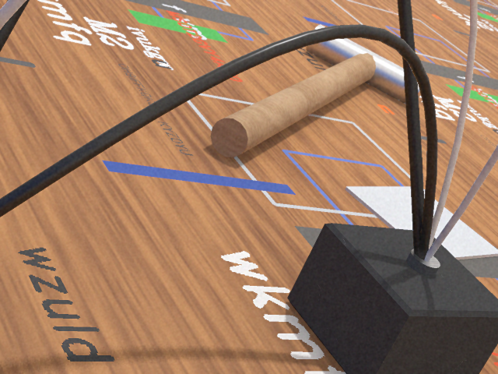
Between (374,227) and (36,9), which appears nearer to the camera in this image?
(374,227)

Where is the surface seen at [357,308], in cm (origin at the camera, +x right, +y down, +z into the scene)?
(4.9, 5.5, 44.1)

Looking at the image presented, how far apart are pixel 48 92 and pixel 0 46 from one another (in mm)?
282

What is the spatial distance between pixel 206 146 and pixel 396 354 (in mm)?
227

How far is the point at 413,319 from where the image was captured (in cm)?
41.9

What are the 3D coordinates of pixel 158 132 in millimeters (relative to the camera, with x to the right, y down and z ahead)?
(-55, -34, 601)

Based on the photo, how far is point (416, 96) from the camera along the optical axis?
0.442 meters

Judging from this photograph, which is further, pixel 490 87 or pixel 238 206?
pixel 490 87

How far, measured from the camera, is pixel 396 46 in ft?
1.204

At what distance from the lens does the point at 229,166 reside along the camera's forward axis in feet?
1.967

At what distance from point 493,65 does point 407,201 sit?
0.585m

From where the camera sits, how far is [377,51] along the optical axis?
101.4cm

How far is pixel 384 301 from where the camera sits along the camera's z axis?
0.429 m

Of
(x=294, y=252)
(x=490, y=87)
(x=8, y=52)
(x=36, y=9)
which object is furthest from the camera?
(x=490, y=87)

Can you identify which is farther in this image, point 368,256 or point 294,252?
point 294,252

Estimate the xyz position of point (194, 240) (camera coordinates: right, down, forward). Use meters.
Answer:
(-0.028, 0.027, 0.499)

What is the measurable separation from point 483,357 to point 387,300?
0.070m

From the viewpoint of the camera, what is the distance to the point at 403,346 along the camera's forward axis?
1.400ft

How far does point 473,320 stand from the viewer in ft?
1.451

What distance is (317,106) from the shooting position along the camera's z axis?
726 millimetres

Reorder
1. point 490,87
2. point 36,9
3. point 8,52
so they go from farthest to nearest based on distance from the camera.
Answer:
point 490,87 > point 36,9 > point 8,52

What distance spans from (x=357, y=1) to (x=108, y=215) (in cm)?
77.4

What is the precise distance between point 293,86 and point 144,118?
0.419 m
